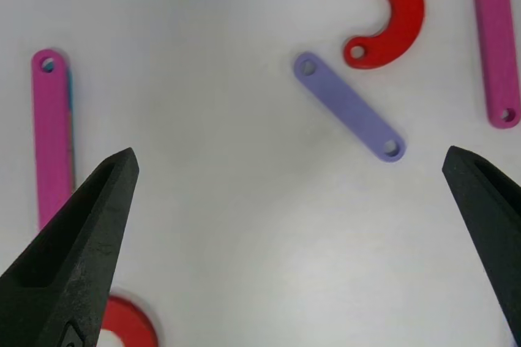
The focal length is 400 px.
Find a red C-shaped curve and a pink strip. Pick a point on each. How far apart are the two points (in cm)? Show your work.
Red C-shaped curve: pixel (382, 46), depth ≈ 23.9 cm
Pink strip: pixel (500, 48), depth ≈ 23.5 cm
Difference in the image plane ≈ 7.0 cm
Depth difference = 23.9 - 23.5 = 0.4 cm
Total distance = √(difference in the image plane² + depth difference²) = √(7.0² + 0.4²) = 7.0 cm
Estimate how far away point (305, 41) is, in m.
0.244
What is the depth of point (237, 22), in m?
0.244
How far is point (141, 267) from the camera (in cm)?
25.5
